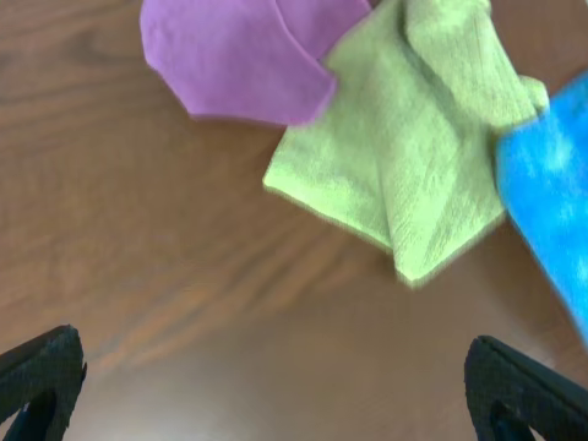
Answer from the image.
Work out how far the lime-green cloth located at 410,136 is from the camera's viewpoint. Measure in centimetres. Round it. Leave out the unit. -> 31
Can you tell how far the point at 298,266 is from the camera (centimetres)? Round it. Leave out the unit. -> 32
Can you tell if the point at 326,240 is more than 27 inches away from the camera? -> Nope.
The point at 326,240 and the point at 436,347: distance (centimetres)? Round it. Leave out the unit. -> 12
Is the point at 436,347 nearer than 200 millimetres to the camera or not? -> Nope.
